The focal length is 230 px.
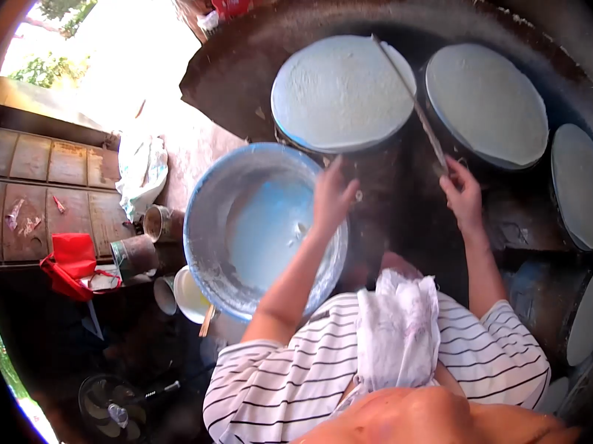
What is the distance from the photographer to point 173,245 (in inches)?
67.63

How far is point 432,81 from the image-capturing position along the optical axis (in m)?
0.393

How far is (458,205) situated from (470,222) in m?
0.038

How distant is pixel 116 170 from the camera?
5.472 feet

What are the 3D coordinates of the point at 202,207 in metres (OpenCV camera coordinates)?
(-0.334, -0.049, 0.764)

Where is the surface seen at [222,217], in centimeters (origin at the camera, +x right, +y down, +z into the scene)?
(-28.5, -1.7, 85.0)

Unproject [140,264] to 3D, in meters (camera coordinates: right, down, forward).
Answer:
(-1.108, 0.306, 1.321)

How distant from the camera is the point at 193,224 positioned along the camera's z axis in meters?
0.746

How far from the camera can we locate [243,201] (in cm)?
87.0

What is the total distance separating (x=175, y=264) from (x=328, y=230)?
1606 millimetres

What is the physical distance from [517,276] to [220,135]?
2168 mm

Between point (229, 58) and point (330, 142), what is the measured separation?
0.538 metres

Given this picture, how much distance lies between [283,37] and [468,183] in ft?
2.490

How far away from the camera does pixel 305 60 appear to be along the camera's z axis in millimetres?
516

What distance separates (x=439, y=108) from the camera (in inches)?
15.31

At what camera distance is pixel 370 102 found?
17.70 inches

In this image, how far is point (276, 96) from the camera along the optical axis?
0.542 m

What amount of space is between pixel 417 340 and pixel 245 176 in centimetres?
72.9
